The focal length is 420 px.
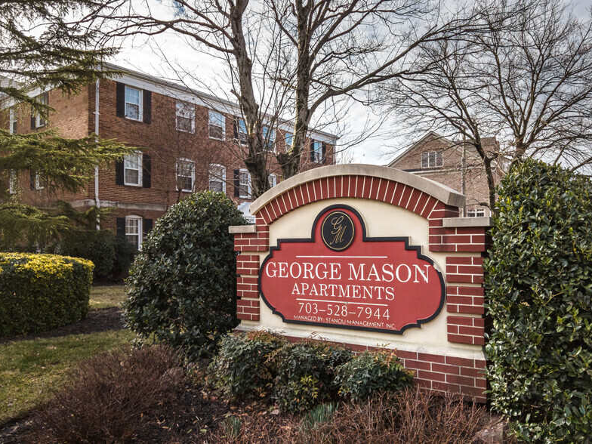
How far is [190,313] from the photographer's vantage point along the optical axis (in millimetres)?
5124

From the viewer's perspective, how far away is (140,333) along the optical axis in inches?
213

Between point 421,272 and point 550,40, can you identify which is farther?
point 550,40

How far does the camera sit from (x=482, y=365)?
3.61 metres

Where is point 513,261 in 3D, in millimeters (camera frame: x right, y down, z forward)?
(1668, 305, 3191)

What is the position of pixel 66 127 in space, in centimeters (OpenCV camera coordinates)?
(-977, -401, 1792)

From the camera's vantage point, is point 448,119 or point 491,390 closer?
point 491,390

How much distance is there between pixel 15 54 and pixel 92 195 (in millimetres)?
9653

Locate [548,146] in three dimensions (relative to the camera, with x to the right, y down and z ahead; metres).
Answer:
(8.18, -2.43, 13.44)

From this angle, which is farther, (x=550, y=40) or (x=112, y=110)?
(x=112, y=110)

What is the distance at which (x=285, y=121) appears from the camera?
7925 millimetres

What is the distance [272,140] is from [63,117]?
14.2 metres

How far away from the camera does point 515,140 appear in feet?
45.2

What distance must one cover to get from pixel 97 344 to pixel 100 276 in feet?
32.3

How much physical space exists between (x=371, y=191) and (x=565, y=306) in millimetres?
1992

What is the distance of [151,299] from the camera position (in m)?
5.41

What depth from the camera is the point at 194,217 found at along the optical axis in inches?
219

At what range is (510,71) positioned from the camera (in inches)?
533

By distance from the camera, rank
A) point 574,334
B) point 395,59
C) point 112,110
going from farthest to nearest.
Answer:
point 112,110
point 395,59
point 574,334

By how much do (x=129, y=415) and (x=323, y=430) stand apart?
1.67m

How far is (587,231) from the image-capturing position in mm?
2894

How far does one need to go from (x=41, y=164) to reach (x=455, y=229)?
955cm

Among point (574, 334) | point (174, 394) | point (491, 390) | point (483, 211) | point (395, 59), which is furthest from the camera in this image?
point (483, 211)
